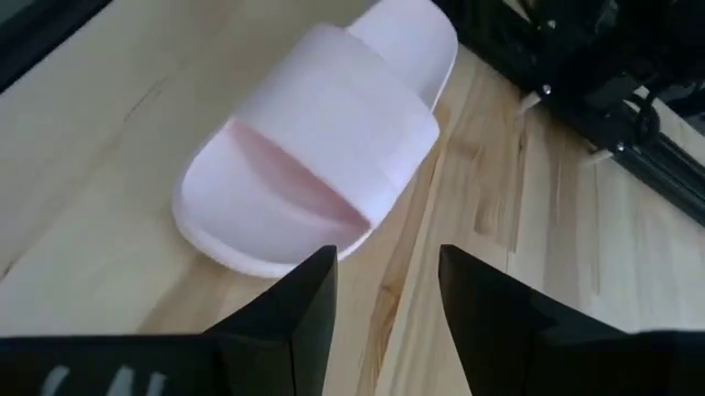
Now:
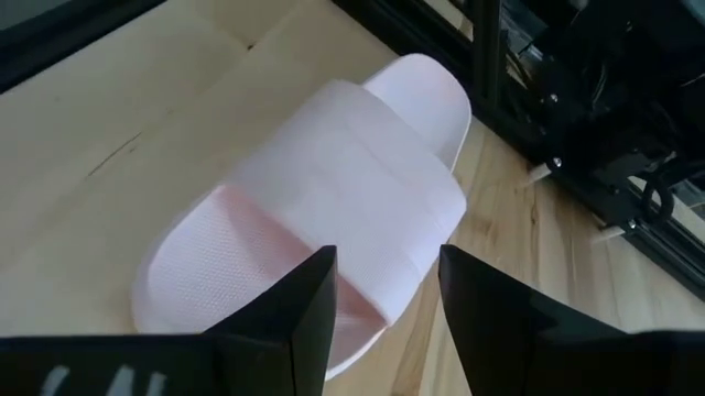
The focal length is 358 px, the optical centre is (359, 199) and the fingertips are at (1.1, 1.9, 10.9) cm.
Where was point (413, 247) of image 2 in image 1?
[392, 169]
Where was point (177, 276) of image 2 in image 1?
[205, 192]
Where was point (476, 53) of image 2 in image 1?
out of view
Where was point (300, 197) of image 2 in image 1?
[295, 127]
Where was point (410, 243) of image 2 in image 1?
[389, 166]
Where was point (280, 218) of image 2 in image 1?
[281, 144]
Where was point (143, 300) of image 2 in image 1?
[181, 209]
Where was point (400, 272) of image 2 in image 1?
[381, 188]
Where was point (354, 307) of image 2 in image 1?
[343, 214]
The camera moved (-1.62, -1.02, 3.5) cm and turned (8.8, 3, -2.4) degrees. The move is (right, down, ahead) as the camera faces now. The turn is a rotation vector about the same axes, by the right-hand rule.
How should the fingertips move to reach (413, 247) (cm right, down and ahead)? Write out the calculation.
Match in image 1: (392, 169)
Lens distortion: small
Without the rotation = (392, 169) rotated by (-8.8, -3, 2.4) degrees = (373, 225)
Disparity in x = 373 - 413 = -40 px
Pixels from centre = 373 - 359 = 14 px
Depth = (focal length * move right - pixels from centre * move ahead) / disparity = (358 * (-1.62) - 14 * 3.5) / (-40) = (-579.96 - 49) / (-40) = -628.96 / (-40) = 15.7 cm
Right of the camera = (x - centre x) * depth / focal length = (413 - 359) * 15.7 / 358 = 2.4 cm
Down from the camera = (y - centre y) * depth / focal length = (247 - 199) * 15.7 / 358 = 2.1 cm
From the fingertips = (right, down, depth) - fingertips = (2.4, 2.1, 15.7) - (1.1, 1.9, 10.9) = (1.3, 0.2, 4.8) cm
Would the fingertips close on that exact spot? no
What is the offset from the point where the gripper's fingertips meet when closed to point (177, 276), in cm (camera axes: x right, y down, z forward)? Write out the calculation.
Match in image 1: (205, 192)
Lens distortion: small
Without the rotation = (205, 192) rotated by (-8.8, -3, 2.4) degrees = (180, 241)
Disparity in y = 241 - 276 = -35 px
Pixels from centre = 241 - 199 = 42 px
Depth = (focal length * move down - pixels from centre * move ahead) / disparity = (358 * (-1.02) - 42 * 3.5) / (-35) = (-365.16 - 147) / (-35) = -512.16 / (-35) = 14.6 cm
Right of the camera = (x - centre x) * depth / focal length = (177 - 359) * 14.6 / 358 = -7.4 cm
Down from the camera = (y - centre y) * depth / focal length = (276 - 199) * 14.6 / 358 = 3.1 cm
From the fingertips = (right, down, depth) - fingertips = (-7.4, 3.1, 14.6) - (1.1, 1.9, 10.9) = (-8.5, 1.2, 3.7) cm
Would the fingertips close on that exact spot? no
